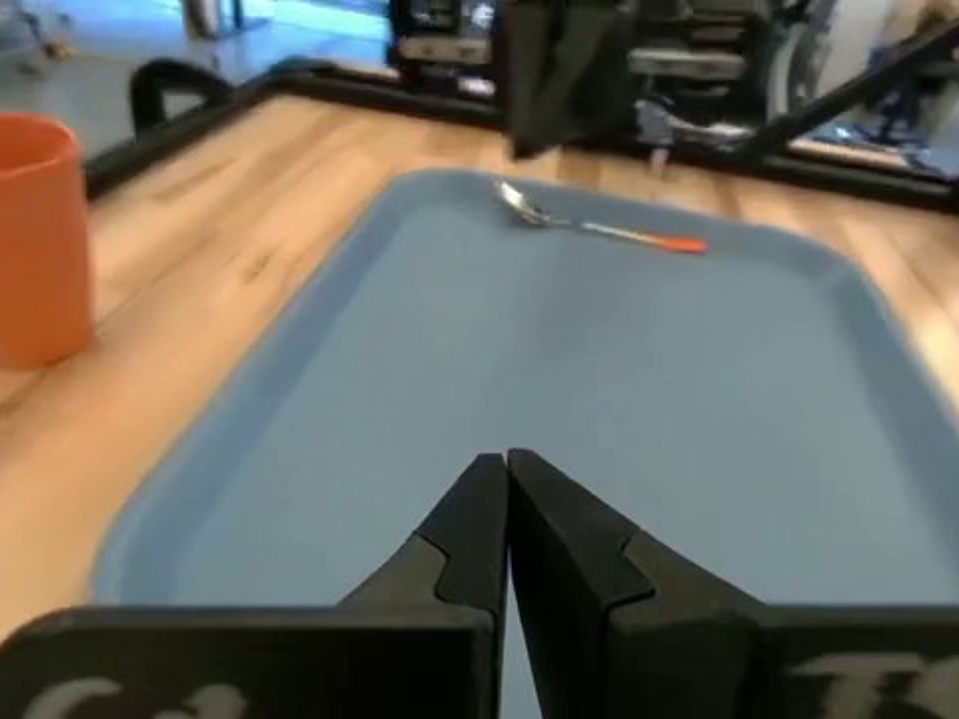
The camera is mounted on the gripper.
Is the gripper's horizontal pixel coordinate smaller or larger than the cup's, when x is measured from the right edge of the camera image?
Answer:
Smaller
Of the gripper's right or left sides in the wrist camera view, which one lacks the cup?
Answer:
Right
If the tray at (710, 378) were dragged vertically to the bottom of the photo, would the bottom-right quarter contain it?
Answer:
Yes
